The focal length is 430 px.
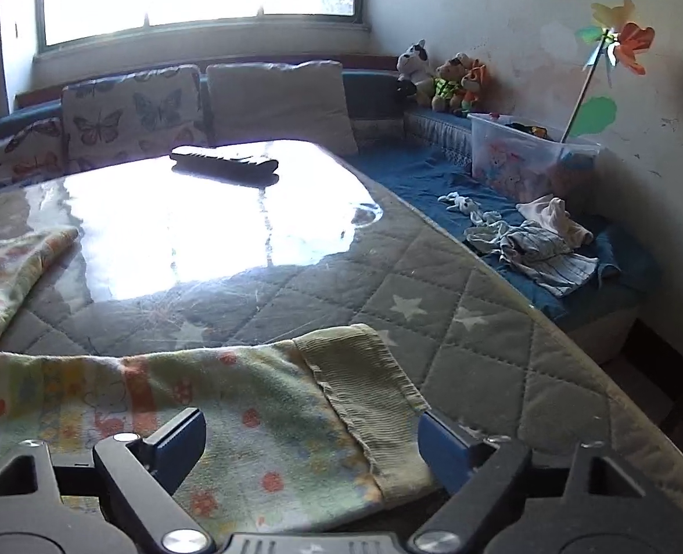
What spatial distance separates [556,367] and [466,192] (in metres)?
1.224

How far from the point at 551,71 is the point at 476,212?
71.9 cm

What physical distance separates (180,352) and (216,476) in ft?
0.224

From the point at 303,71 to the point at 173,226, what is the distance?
1614 millimetres

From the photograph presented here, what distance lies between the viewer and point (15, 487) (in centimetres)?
6.1

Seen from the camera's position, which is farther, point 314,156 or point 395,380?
point 314,156

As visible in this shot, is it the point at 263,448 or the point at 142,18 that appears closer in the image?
the point at 263,448

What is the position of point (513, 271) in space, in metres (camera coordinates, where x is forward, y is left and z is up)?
(0.948, -0.398, 0.017)

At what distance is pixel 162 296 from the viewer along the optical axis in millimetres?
259

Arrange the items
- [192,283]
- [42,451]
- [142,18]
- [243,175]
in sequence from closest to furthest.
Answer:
[42,451], [192,283], [243,175], [142,18]

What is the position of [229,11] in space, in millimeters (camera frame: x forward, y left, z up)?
(2263, 658, 1674)

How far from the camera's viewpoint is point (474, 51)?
1698mm

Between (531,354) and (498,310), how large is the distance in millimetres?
43

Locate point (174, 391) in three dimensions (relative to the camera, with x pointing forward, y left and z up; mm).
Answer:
(182, 76, -52)

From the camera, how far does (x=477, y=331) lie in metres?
0.240

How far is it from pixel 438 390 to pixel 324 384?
5.6 centimetres

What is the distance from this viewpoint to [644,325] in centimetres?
114.9

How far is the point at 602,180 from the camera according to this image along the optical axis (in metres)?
1.237

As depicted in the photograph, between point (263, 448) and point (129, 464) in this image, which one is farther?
point (263, 448)

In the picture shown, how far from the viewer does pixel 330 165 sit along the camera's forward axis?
518 mm

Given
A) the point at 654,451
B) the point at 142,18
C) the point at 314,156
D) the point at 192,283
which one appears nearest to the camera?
the point at 654,451

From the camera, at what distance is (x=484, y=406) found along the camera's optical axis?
0.189 m

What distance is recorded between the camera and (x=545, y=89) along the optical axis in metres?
1.395
